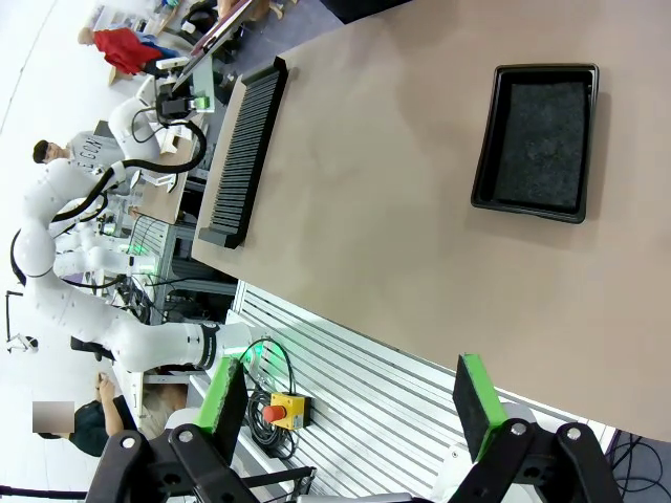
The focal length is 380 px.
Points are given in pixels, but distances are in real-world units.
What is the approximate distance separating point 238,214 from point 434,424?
2.010 ft

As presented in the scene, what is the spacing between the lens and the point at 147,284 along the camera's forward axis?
5.907ft

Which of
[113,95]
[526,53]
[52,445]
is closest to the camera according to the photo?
[526,53]

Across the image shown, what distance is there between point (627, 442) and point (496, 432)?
133.9 centimetres

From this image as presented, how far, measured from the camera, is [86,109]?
3.47 metres

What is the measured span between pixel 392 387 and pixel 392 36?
2.132 ft

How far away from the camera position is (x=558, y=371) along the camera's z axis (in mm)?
338

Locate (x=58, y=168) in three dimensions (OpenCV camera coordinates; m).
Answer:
(-0.630, -0.203, 0.671)

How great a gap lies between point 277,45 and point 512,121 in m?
3.25

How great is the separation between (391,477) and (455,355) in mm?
361

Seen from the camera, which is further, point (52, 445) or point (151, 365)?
point (52, 445)

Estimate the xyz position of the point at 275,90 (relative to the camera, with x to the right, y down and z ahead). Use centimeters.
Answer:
(-14.9, -40.4, 84.1)

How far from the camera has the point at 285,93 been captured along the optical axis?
842mm

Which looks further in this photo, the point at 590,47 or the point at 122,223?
the point at 122,223

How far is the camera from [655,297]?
0.27 meters

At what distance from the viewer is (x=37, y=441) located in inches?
82.05

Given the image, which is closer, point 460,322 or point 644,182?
point 644,182

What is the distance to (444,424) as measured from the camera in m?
0.58

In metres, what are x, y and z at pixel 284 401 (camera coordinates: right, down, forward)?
(-0.118, 0.325, 0.806)

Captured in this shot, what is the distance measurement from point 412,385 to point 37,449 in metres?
3.21

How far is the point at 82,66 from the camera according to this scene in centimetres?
326.1

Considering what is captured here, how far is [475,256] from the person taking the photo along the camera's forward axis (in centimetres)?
43.7

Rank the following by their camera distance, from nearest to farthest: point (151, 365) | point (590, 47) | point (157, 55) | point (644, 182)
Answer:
point (644, 182)
point (590, 47)
point (151, 365)
point (157, 55)
